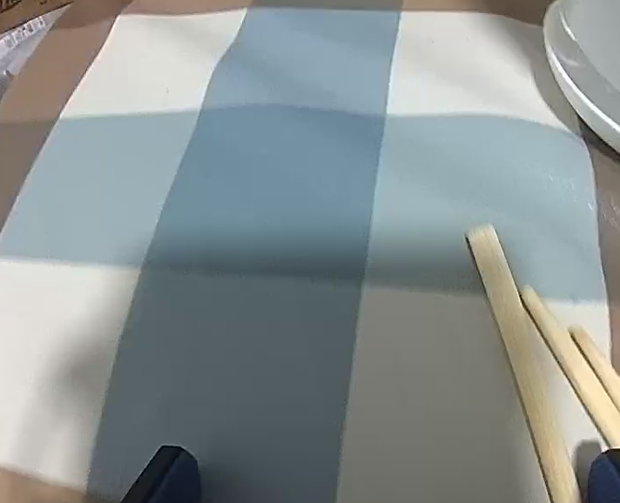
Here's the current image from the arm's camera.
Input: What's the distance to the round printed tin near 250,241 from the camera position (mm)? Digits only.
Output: Can't see any round printed tin
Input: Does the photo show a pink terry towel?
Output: No
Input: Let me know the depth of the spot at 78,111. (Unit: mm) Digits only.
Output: 193
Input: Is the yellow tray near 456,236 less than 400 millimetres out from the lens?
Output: Yellow tray not found
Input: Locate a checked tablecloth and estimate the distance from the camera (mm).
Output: 254,211, 154 millimetres
